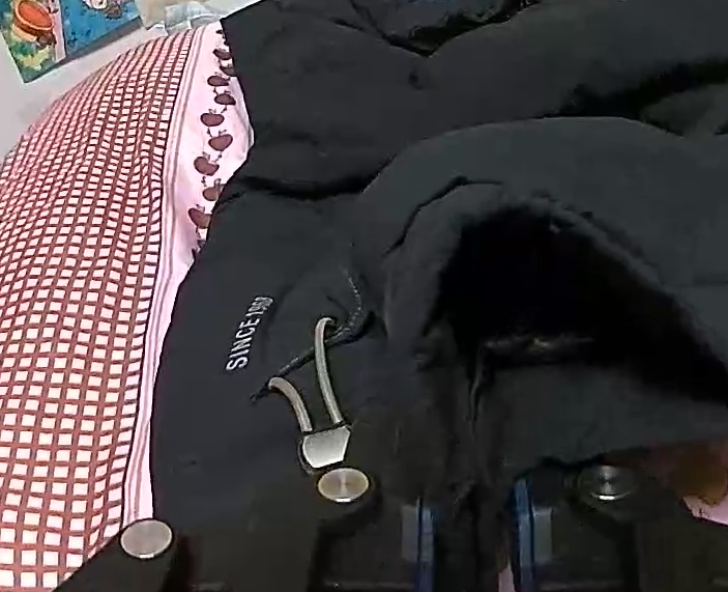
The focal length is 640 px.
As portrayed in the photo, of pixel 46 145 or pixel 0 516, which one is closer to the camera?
pixel 0 516

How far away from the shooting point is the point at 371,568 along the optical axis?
75 mm

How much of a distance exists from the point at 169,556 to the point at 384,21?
0.530 m

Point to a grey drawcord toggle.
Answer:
(323, 447)

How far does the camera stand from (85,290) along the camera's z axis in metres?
0.339

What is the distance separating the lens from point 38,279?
341 mm

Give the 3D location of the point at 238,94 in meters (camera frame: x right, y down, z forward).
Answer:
(-0.106, -0.160, 0.500)

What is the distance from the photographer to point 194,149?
0.453 meters

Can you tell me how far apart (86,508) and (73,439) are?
3.8cm

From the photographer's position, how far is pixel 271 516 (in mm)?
79

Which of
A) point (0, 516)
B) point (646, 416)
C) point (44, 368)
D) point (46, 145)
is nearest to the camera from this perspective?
point (646, 416)

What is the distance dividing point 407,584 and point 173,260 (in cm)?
32.6

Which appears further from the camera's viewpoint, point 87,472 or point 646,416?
point 87,472

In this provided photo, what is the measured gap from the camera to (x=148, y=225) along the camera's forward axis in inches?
15.49

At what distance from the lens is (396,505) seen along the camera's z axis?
0.084m

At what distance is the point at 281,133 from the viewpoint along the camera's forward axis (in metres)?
0.427

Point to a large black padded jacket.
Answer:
[634, 141]

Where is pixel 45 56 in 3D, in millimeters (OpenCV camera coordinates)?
(-542, -364, 910)

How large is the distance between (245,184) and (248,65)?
13.9 centimetres
